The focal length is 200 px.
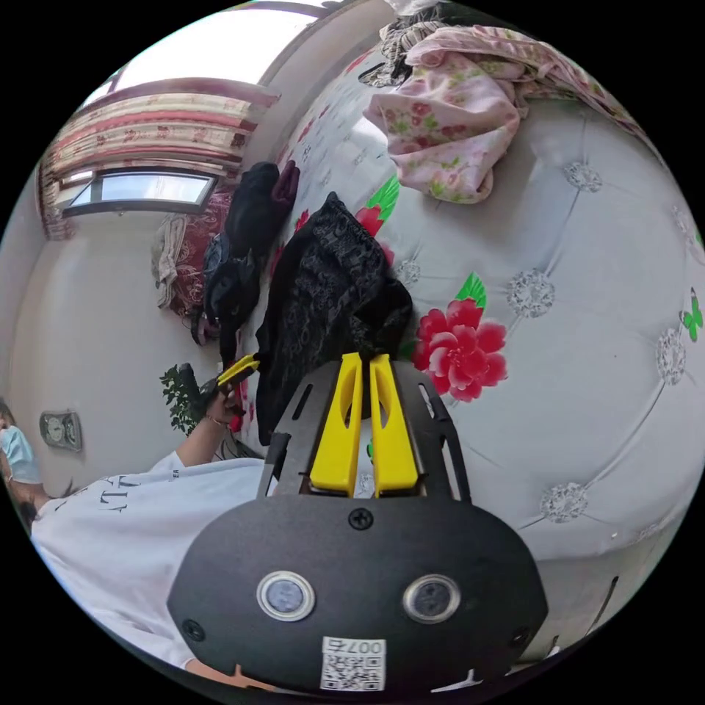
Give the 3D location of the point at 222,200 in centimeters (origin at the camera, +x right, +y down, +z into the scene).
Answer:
(-96.7, -117.4, 106.2)

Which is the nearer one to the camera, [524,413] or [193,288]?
[524,413]

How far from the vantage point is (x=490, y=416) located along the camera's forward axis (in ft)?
0.393

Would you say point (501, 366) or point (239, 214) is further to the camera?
point (239, 214)

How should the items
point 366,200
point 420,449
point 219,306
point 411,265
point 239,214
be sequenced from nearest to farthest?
point 420,449, point 411,265, point 366,200, point 239,214, point 219,306

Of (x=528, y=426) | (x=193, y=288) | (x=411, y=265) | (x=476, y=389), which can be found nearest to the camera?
(x=528, y=426)

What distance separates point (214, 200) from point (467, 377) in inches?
72.68

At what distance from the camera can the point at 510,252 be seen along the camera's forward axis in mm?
108

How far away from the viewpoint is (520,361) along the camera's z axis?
10.6 centimetres

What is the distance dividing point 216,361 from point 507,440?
1649 mm

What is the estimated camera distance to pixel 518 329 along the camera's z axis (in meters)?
0.107

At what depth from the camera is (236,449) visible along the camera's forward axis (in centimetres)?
122.2

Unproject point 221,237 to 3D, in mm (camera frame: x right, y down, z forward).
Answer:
(-502, -461, 605)

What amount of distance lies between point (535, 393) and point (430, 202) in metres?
0.184

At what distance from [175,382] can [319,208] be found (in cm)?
110.4

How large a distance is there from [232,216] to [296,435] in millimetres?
696

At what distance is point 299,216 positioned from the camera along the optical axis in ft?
1.399

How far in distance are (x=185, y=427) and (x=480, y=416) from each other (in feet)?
4.253

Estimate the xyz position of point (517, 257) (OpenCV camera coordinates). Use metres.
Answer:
(0.112, -0.070, 0.104)

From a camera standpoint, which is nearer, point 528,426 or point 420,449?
point 420,449

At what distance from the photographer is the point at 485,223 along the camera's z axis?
0.118m

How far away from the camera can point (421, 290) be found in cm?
16.8

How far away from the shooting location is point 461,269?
0.138m
